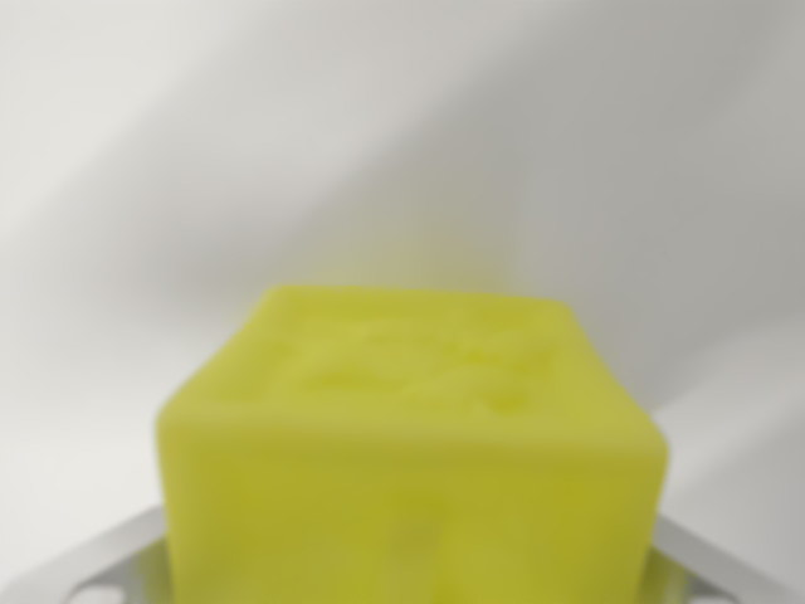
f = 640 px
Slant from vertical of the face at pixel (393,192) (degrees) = 90
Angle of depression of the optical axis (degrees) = 72
